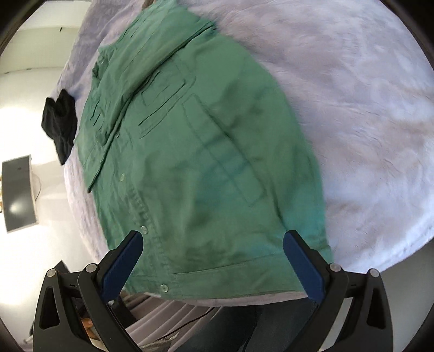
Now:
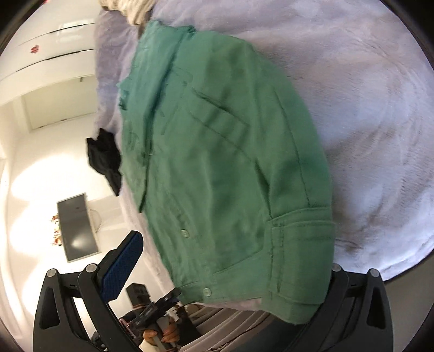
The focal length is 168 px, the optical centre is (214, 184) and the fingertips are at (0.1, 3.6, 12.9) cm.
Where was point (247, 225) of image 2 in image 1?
[224, 243]
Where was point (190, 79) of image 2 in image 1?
[192, 80]
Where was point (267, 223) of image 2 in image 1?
[247, 247]
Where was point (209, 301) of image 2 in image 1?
[165, 296]
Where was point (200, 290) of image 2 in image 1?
[154, 284]
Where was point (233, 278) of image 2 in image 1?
[199, 281]
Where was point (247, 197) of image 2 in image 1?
[227, 222]
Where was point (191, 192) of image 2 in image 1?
[166, 198]
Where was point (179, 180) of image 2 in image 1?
[152, 182]
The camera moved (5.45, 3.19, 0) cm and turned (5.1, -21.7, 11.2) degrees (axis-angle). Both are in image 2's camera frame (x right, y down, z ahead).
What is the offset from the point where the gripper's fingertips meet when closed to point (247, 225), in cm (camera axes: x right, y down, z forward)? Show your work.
Same point in image 1: (224, 243)
Lens distortion: small
With the camera's turn undone = (224, 243) rotated by (-5.1, 21.7, -11.2) degrees = (310, 258)
Shift in x = 310 - 247 = 63 px
Pixels from centre = 310 - 214 = 96 px
Depth = (focal length * move right - pixels from centre * move ahead) / shift = (168 * 5.45 - 96 * 0) / 63 = (915.6 - 0) / 63 = 915.6 / 63 = 14.5 cm
Right of the camera ~ 3.0 cm
Down from the camera ~ 3.7 cm
Offset = (right, down, depth) - fingertips = (3.0, 3.7, 14.5) - (0.1, 3.6, 12.9) = (2.9, 0.1, 1.6) cm
If I closed now, would that point be between the fingertips? no
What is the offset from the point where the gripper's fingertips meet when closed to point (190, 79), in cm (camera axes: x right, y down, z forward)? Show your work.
Same point in image 1: (192, 80)
Lens distortion: noticeable, but triangulation still works here
With the camera's turn undone = (192, 80) rotated by (-5.1, 21.7, -11.2) degrees = (238, 99)
Shift in x = 238 - 190 = 48 px
Pixels from centre = 238 - 214 = 24 px
Depth = (focal length * move right - pixels from centre * move ahead) / shift = (168 * 5.45 - 24 * 0) / 48 = (915.6 - 0) / 48 = 915.6 / 48 = 19.1 cm
Right of the camera ~ -3.2 cm
Down from the camera ~ -14.1 cm
Offset = (right, down, depth) - fingertips = (-3.2, -14.1, 19.1) - (0.1, 3.6, 12.9) = (-3.3, -17.7, 6.2) cm
If I closed now, would that point be between the fingertips? no
